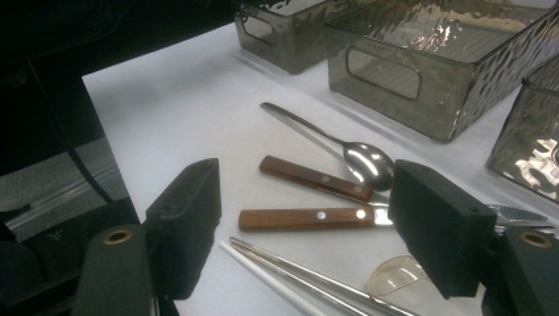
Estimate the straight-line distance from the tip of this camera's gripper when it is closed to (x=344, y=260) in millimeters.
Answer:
105

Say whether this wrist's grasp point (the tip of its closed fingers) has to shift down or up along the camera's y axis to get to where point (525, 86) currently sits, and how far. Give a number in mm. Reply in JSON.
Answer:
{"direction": "up", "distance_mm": 51}

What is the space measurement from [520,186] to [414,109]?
9.7 centimetres

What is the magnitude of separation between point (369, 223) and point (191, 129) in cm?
21.9

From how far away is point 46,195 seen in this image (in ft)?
3.910

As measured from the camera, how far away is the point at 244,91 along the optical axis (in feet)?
1.213

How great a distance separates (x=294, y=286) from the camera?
18.2cm

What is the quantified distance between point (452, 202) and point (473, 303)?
0.435 ft

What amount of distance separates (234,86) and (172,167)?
0.500 feet

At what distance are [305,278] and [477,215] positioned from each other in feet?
0.456

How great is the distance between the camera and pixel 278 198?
236mm

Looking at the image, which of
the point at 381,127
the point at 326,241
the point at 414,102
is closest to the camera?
the point at 326,241

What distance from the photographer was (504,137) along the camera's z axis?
20.3cm

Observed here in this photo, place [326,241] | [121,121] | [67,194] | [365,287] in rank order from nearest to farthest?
1. [365,287]
2. [326,241]
3. [121,121]
4. [67,194]

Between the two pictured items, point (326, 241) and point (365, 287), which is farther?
point (326, 241)

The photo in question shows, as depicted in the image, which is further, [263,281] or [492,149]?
[492,149]

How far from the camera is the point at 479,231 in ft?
0.218

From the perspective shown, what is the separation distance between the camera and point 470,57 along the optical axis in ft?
1.143

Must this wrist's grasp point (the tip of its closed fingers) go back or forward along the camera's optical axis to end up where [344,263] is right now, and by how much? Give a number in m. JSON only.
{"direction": "forward", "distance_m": 0.076}

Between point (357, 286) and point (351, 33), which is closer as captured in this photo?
point (357, 286)

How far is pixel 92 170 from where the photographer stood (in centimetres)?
125.5

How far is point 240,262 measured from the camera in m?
0.199

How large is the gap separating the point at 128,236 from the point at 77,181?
143.1cm

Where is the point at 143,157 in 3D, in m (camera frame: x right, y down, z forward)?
(-0.143, -0.001, 0.301)

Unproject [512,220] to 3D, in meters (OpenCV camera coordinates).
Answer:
(0.153, 0.041, 0.187)

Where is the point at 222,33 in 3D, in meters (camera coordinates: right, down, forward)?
(-0.106, -0.231, 0.530)

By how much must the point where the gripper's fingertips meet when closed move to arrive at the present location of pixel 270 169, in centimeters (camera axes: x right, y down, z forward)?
(-1.6, 0.3, 13.6)
